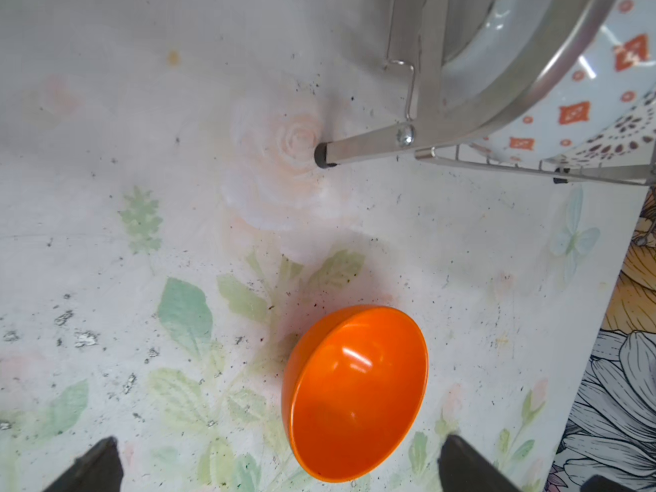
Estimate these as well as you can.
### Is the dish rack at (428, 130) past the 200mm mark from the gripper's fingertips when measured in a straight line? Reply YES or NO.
NO

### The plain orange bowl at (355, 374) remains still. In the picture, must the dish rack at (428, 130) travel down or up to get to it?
down

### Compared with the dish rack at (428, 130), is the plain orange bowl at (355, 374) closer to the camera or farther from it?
farther

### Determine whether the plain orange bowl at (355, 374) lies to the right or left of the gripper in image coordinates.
right

